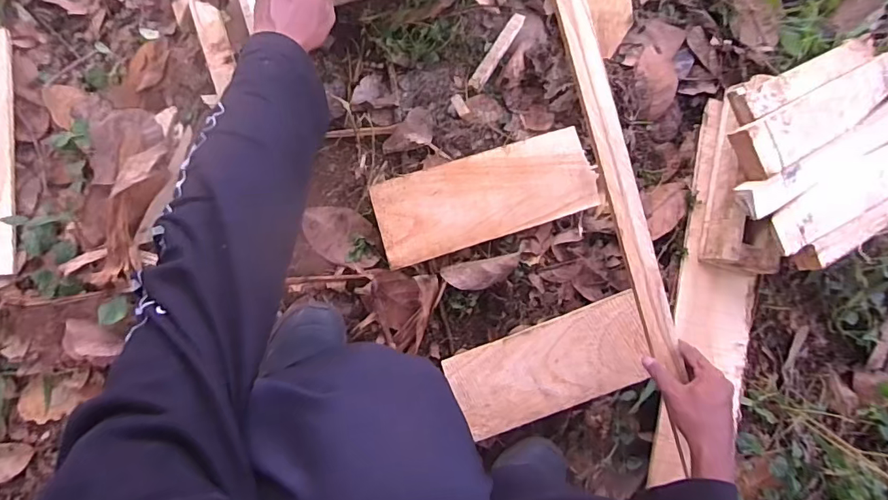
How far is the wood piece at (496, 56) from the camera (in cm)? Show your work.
Endpoints: (521, 14), (472, 88)
Physical span ≈ 12.5 cm
Span in the image = √((521 − 472)² + (88 − 14)²) = 89 px
Focal length ≈ 470 px
Depth = focal length × physical span ÷ span in the image = 470 × 12.5 ÷ 89 = 66.0 cm
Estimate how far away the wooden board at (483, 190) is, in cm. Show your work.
Endpoints: (379, 229), (590, 163)
Physical span ≈ 31.1 cm
Span in the image = √((590 − 379)² + (229 − 163)²) = 221 px
Depth = focal length × physical span ÷ span in the image = 470 × 31.1 ÷ 221 = 66.1 cm
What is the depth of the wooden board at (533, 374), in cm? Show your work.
Endpoints: (457, 402), (643, 331)
Physical span ≈ 27.7 cm
Span in the image = √((643 − 457)² + (402 − 331)²) = 199 px
Depth = focal length × physical span ÷ span in the image = 470 × 27.7 ÷ 199 = 65.4 cm
